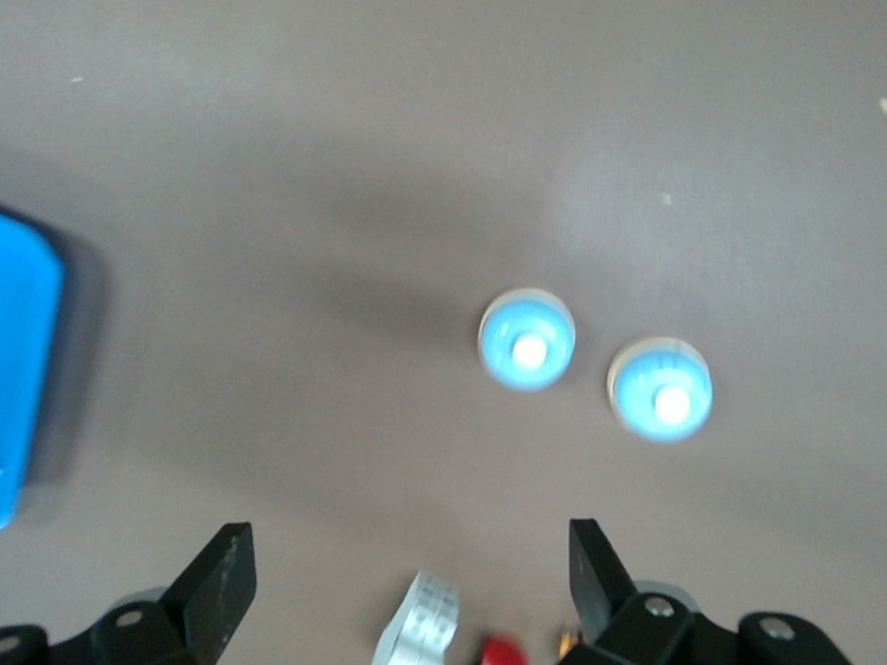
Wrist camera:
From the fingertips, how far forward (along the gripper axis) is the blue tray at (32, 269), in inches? 10.0 in
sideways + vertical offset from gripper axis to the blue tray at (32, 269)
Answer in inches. left 11.9 in and up 3.2 in
